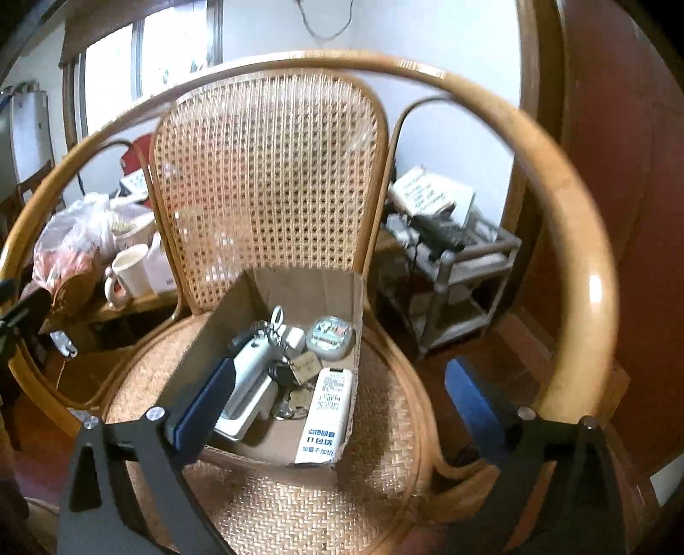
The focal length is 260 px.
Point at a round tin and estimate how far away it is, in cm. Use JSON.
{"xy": [331, 335], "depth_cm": 33.9}
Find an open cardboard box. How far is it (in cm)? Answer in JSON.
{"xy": [299, 286], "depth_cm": 34.9}
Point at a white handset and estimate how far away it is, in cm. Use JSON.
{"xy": [252, 372], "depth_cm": 25.2}
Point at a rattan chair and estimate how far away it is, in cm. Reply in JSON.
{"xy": [265, 171], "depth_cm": 35.2}
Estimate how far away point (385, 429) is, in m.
0.261
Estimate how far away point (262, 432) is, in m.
0.251
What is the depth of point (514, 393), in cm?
71.6
